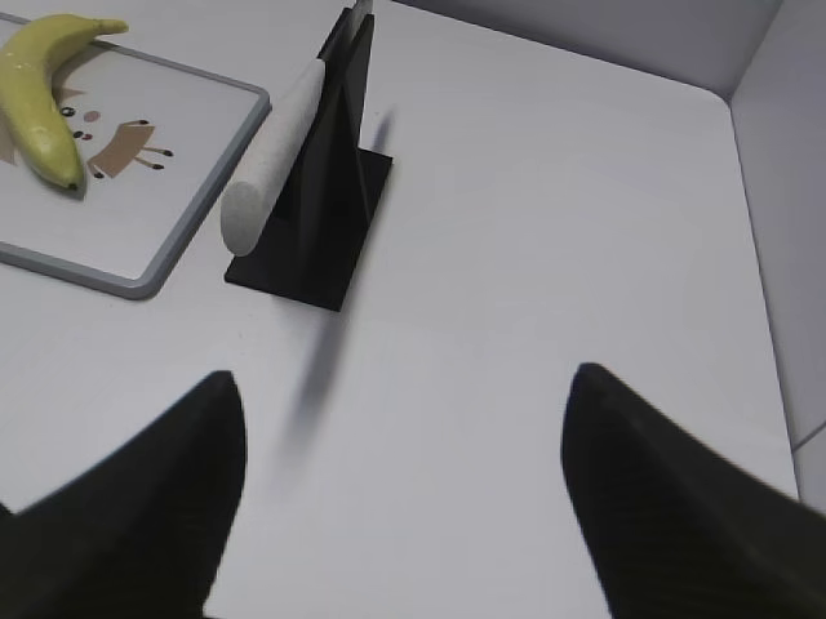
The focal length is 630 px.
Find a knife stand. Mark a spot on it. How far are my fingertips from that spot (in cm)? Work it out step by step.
Where the fingertips would meet: at (409, 418), depth ≈ 12.1 cm
Knife stand: at (302, 261), depth ≈ 40.1 cm
Ahead = object depth − fingertip depth = 40.1 − 12.1 = 28.0 cm
Right of the fingertips ≈ -7.0 cm
Down from the fingertips ≈ -4.1 cm
Total distance = √(ahead² + right² + down²) = √(28.0² + (-7.0)² + (-4.1)²) = 29.2 cm
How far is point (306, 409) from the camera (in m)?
0.373
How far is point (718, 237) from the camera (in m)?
0.526
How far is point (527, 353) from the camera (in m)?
0.424
